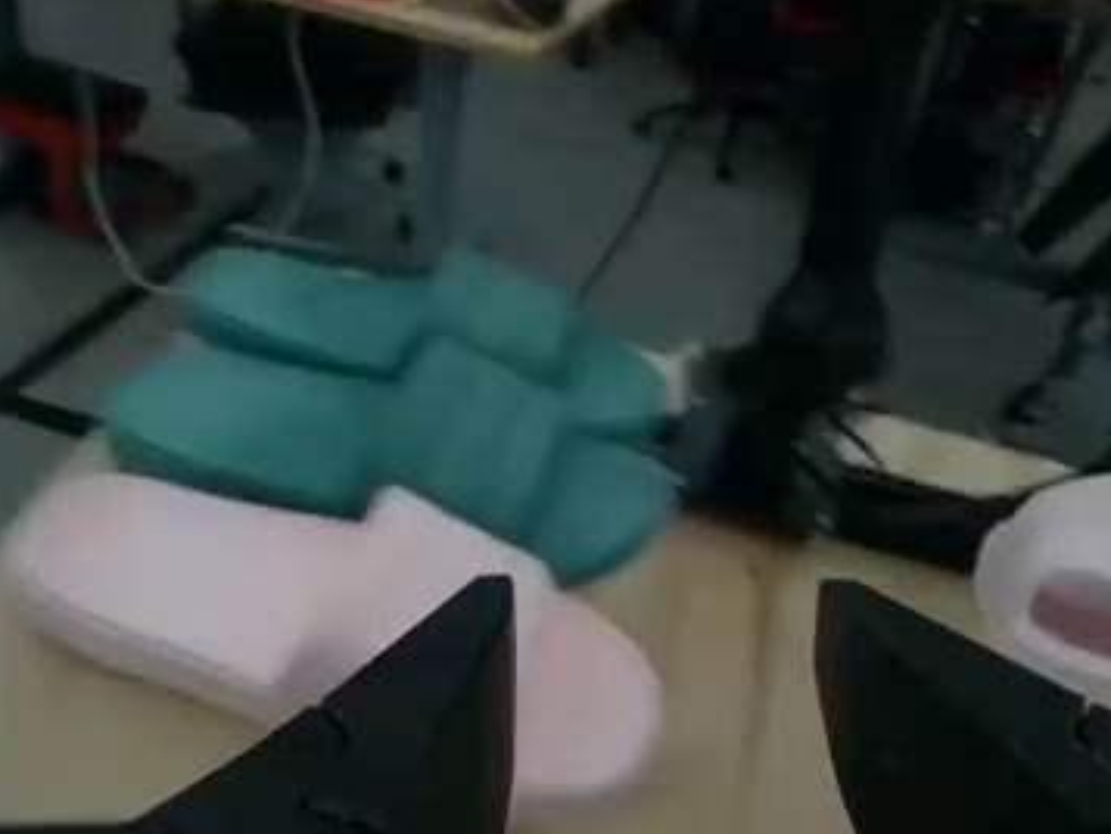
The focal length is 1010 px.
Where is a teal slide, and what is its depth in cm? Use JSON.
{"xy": [278, 306], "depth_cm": 52.6}
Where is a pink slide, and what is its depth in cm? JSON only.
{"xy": [225, 599], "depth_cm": 36.3}
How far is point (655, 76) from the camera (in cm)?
429.5
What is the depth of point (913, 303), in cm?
281.9
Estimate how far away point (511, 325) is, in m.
0.509
